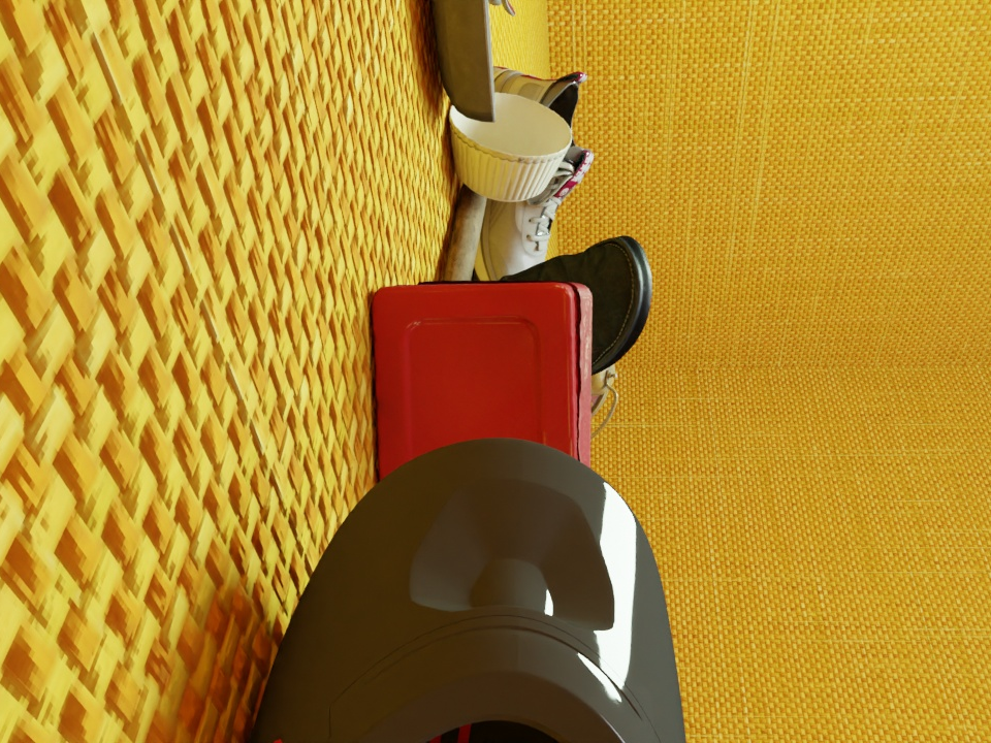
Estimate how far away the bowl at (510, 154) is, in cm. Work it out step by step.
Edges: (451, 142), (571, 142)
True span across the view ≈ 11.4 cm
Apparent span = 571 - 451 = 120 px
Focal length ≈ 950 px
Depth = focal length * true span / apparent span = 950 * 11.4 / 120 = 90.2 cm
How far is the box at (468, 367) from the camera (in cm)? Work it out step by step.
Edges: (374, 383), (591, 383)
True span across the view ≈ 13.8 cm
Apparent span = 591 - 374 = 217 px
Depth = focal length * true span / apparent span = 950 * 13.8 / 217 = 60.4 cm
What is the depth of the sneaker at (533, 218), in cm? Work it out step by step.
Edges: (518, 71), (497, 280)
True span across the view ≈ 21.9 cm
Apparent span = sqrt((518 - 497)^2 + (280 - 71)^2) = 210 px
Depth = focal length * true span / apparent span = 950 * 21.9 / 210 = 99.1 cm
